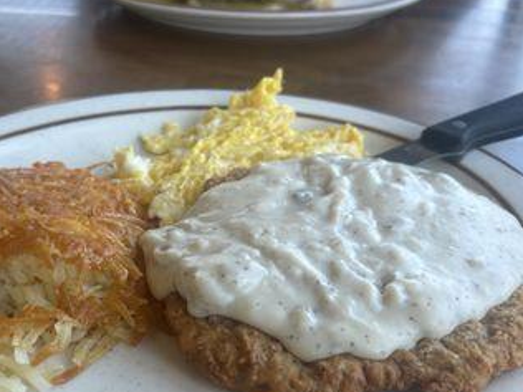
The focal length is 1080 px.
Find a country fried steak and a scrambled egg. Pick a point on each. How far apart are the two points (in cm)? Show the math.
Country fried steak: at (363, 376), depth ≈ 41.4 cm
Scrambled egg: at (225, 149), depth ≈ 54.8 cm
Offset across the image ≈ 10.7 cm
Depth offset = 54.8 − 41.4 = 13.4 cm
Distance = √(offset across the image² + depth offset²) = √(10.7² + 13.4²) = 17.1 cm
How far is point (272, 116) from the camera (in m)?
0.56
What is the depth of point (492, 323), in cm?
42.4
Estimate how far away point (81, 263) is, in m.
0.46
